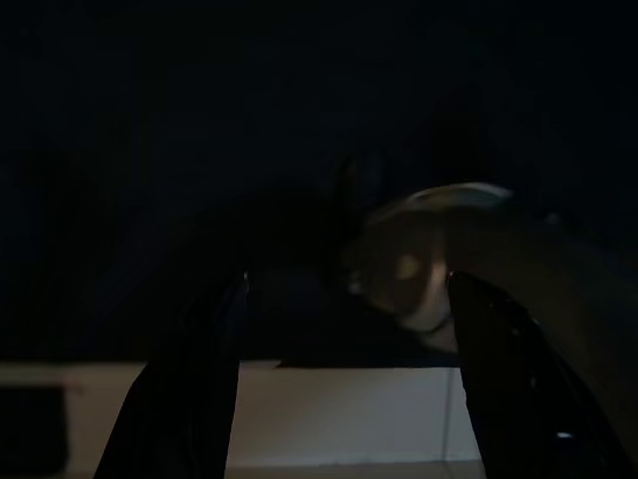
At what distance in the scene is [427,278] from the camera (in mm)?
225

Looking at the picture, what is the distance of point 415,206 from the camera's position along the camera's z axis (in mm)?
253

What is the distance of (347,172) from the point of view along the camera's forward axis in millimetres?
577

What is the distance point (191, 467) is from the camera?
0.073 metres

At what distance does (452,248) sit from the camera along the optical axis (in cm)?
21.1

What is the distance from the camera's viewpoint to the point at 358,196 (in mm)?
567
